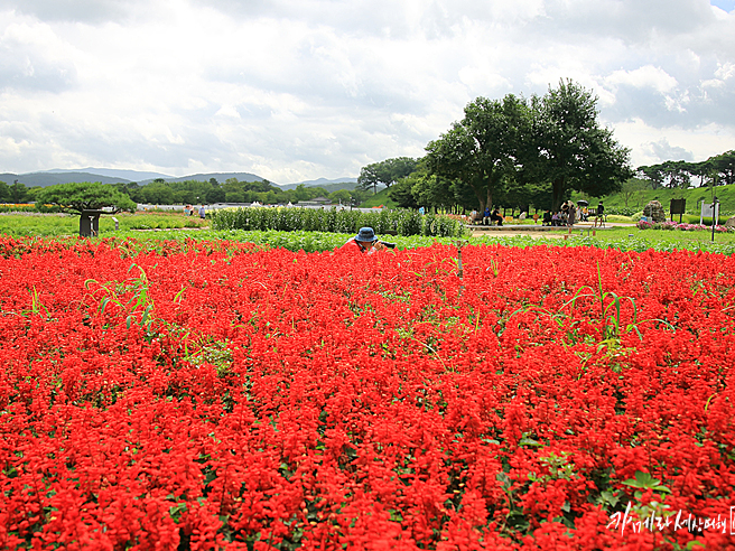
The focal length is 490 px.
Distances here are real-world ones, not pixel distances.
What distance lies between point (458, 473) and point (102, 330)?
3057 mm

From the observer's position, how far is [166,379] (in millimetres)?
3050

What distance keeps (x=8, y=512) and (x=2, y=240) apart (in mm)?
9956

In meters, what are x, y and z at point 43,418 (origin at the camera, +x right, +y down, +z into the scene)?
(-1.82, 0.81, 2.61)

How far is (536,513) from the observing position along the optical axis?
7.14ft

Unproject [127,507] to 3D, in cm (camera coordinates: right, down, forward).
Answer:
(-89, 86, 174)

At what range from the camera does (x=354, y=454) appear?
8.46ft

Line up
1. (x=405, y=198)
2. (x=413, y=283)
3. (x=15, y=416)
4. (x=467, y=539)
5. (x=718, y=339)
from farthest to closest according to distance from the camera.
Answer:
(x=405, y=198)
(x=413, y=283)
(x=718, y=339)
(x=15, y=416)
(x=467, y=539)

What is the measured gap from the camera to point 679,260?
308 inches

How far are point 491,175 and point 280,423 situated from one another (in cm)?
3723

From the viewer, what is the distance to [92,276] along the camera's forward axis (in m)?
6.12

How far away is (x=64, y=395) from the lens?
282 cm

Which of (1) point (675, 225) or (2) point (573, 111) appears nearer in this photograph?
(1) point (675, 225)

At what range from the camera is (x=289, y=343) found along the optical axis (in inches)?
139

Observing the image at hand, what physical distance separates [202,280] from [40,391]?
3.12 meters

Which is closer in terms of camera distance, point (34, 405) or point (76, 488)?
point (76, 488)

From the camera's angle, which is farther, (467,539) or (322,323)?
(322,323)

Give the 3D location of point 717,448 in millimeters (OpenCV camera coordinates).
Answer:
(1645, 819, 2513)

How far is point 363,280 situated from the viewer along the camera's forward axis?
238 inches

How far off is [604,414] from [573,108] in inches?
1595

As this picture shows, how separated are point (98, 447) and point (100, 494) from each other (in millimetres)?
338

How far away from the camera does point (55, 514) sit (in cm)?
181

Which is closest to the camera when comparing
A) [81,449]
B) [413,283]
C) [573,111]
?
[81,449]
